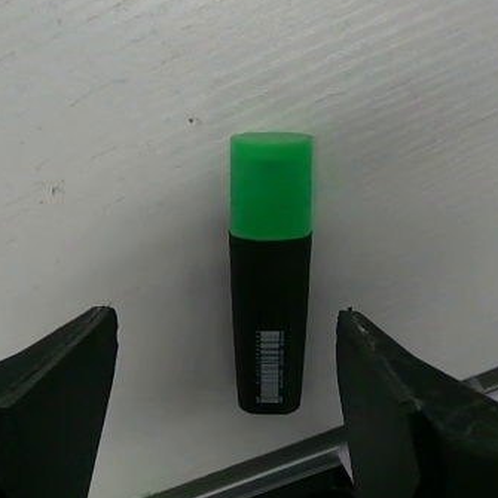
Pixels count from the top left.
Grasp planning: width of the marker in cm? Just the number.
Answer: 2.6
